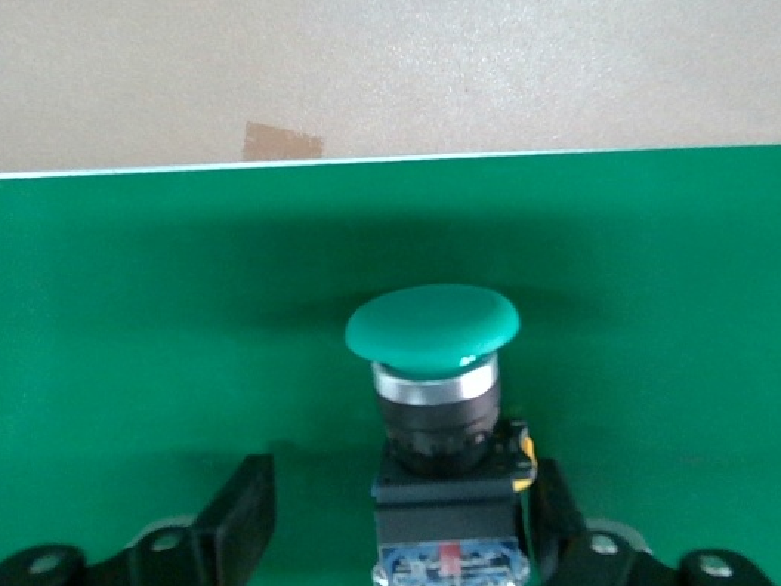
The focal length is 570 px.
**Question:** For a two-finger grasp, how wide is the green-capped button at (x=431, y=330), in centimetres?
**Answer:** approx. 3.7 centimetres

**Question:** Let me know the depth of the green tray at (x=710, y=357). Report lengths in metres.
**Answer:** approx. 0.147 metres

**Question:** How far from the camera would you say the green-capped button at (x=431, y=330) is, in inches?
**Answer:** approx. 4.8 inches

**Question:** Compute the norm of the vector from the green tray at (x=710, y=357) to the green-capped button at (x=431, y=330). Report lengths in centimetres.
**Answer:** approx. 7.6 centimetres

